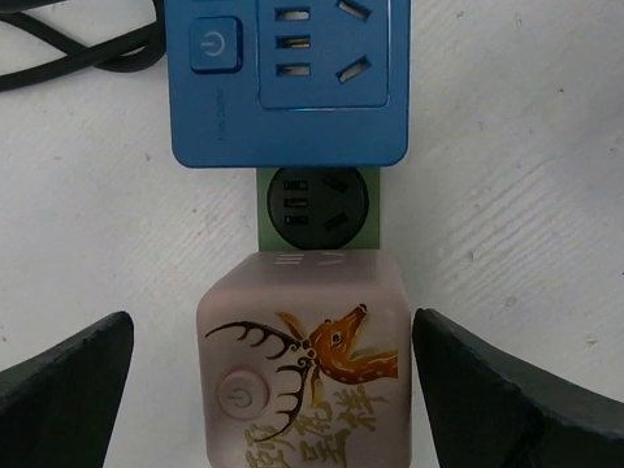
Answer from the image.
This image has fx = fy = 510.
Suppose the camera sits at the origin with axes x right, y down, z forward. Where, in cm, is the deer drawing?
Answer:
0.7, 3.0, 13.0
